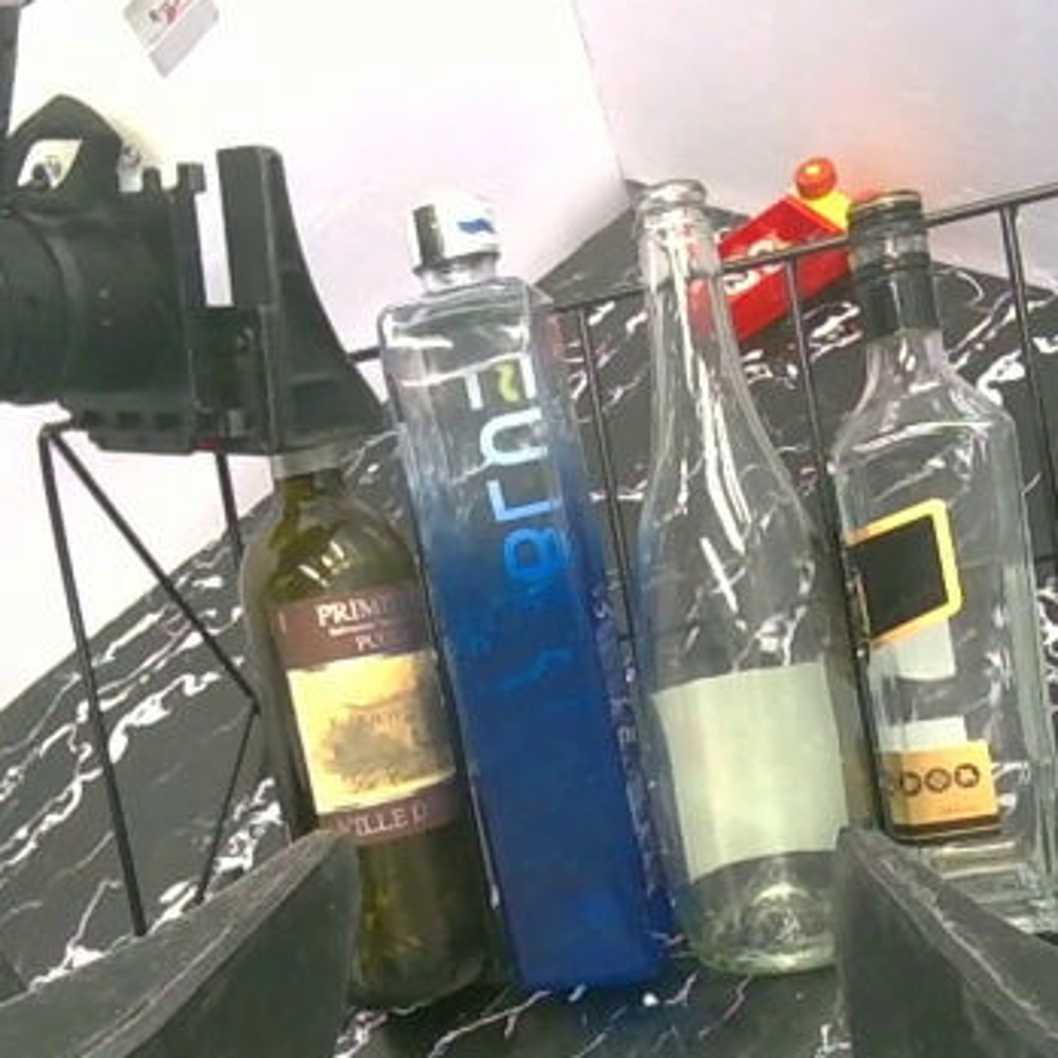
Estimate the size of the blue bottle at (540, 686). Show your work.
Physical size ~ 30.8 cm
Endpoints: (440, 199), (601, 982)
Size in the image = sqrt((601 - 440)**2 + (982 - 199)**2) = 799 px
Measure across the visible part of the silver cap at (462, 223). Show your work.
Physical size ~ 3.0 cm
Endpoints: (412, 233), (490, 219)
Size in the image = sqrt((490 - 412)**2 + (233 - 219)**2) = 79 px
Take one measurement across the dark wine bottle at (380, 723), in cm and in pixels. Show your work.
Physical size ~ 7.3 cm
Endpoints: (271, 748), (446, 709)
Size in the image = sqrt((446 - 271)**2 + (748 - 709)**2) = 179 px
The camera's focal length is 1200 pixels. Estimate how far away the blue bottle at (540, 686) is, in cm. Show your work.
Distance from the camera = focal length * physical size / size in the image = 1200 * 30.8 / 799 = 46.3 cm
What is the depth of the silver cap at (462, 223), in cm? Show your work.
Distance from the camera = focal length * physical size / size in the image = 1200 * 3.0 / 79 = 45.6 cm
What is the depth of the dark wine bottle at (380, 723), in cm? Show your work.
Distance from the camera = focal length * physical size / size in the image = 1200 * 7.3 / 179 = 48.9 cm
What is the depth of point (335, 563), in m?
0.478
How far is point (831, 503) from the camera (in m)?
0.466
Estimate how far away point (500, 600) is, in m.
0.457
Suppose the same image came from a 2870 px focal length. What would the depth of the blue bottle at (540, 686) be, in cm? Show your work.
Distance from the camera = focal length * physical size / size in the image = 2870 * 30.8 / 799 = 110.6 cm
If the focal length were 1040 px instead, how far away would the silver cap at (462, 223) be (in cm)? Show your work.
Distance from the camera = focal length * physical size / size in the image = 1040 * 3.0 / 79 = 39.5 cm
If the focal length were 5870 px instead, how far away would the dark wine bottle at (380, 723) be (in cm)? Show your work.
Distance from the camera = focal length * physical size / size in the image = 5870 * 7.3 / 179 = 239.4 cm
